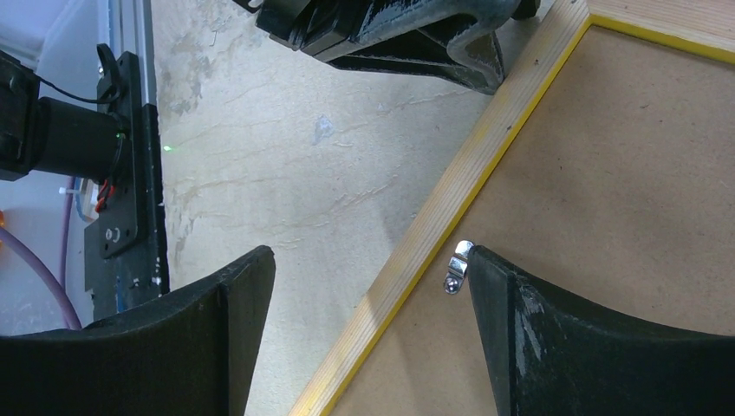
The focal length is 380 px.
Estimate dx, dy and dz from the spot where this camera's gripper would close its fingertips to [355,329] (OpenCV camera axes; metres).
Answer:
(-0.007, 0.039, 0.026)

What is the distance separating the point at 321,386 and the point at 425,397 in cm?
5.4

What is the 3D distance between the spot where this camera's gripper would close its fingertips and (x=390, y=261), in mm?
26

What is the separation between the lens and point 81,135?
0.313 meters

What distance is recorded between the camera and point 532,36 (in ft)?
0.483

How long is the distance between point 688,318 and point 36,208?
25.44 inches

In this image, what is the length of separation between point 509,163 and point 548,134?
0.018 metres

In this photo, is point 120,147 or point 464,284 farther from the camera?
point 120,147

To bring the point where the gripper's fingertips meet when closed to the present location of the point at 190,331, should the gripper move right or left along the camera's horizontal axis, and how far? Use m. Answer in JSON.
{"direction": "left", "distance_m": 0.039}

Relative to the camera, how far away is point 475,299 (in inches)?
5.52

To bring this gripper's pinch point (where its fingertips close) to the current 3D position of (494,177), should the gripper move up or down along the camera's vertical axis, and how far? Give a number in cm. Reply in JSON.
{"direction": "up", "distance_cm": 3.0}

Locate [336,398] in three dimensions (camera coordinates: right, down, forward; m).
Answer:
(-0.018, 0.089, 0.182)

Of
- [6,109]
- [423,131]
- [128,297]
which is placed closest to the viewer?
[423,131]

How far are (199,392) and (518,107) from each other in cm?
14.1

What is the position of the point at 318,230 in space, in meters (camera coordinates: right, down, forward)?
(-0.032, 0.009, 0.218)

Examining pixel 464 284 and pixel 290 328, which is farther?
pixel 290 328

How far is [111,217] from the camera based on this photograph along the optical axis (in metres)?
0.340

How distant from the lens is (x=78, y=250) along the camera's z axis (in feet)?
1.278

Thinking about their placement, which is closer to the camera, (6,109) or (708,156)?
(708,156)

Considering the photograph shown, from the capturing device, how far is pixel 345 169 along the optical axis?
0.695ft

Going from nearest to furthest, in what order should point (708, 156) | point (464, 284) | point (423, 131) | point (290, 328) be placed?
1. point (708, 156)
2. point (464, 284)
3. point (423, 131)
4. point (290, 328)

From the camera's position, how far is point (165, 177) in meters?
0.323

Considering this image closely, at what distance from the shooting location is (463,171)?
15.7 centimetres

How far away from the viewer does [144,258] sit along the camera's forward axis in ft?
1.035

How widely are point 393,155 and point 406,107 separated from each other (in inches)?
1.00

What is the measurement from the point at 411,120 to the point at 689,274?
0.422ft

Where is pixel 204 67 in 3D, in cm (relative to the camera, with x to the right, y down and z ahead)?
(-14.1, -12.2, 30.8)
